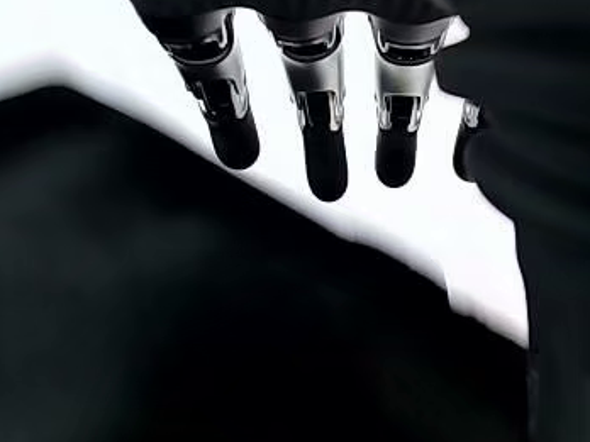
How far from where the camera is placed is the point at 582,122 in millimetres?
58

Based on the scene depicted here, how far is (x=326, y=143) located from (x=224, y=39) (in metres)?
0.053

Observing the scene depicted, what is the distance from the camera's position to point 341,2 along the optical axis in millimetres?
89

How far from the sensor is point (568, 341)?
0.076m

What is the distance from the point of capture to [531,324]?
8.2 cm

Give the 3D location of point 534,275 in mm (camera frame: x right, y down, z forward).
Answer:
(36, 8, 75)

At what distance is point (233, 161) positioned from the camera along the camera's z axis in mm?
183

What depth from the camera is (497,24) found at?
0.061m

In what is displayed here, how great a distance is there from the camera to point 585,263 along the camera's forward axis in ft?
0.217

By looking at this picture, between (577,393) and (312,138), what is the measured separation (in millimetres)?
126

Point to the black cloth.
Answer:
[90,417]

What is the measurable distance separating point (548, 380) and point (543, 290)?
0.067ft

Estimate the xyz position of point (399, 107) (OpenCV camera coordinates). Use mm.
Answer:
(33, -36, 168)

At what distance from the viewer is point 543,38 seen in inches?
2.25
